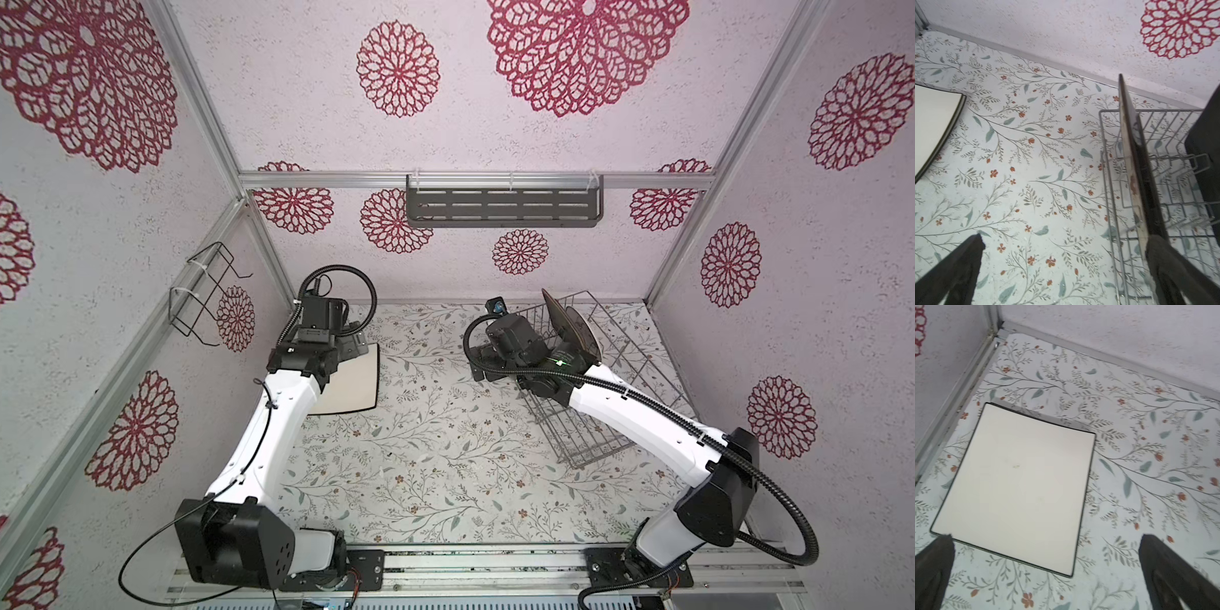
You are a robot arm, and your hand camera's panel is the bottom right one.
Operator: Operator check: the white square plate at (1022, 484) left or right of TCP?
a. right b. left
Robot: b
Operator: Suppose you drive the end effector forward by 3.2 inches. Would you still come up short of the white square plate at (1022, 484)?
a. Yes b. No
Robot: a
